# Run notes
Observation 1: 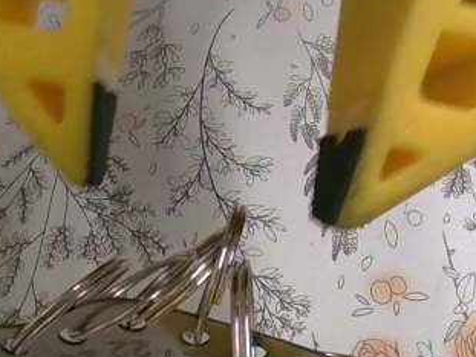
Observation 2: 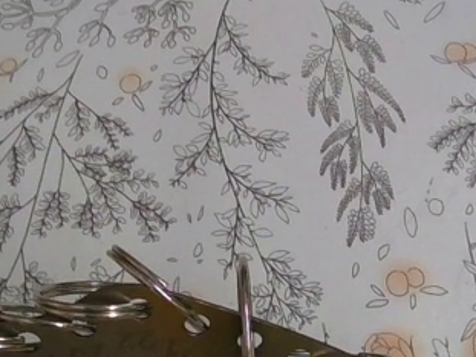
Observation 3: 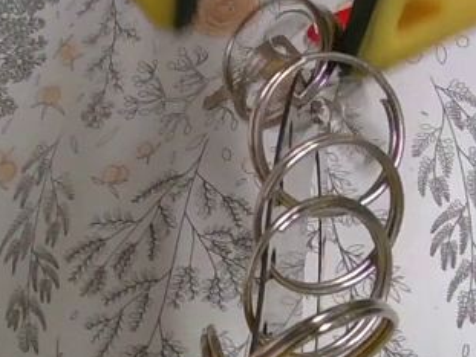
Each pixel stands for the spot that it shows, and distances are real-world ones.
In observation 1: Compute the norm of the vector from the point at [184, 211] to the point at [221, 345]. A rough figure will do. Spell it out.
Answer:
one hundred fifty-four millimetres
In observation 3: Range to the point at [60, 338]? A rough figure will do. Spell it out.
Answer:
two hundred fifty-six millimetres
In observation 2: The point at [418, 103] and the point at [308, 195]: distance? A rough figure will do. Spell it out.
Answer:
fifty-nine millimetres
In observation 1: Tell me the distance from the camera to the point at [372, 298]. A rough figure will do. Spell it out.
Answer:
two hundred fourteen millimetres
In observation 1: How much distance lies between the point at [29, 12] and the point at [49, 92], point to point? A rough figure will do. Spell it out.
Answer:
fourteen millimetres
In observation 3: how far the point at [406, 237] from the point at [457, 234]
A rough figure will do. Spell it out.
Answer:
nineteen millimetres
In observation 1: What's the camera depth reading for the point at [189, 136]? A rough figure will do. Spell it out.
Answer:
two hundred fifty-seven millimetres
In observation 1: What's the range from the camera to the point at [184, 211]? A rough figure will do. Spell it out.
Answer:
two hundred forty-one millimetres
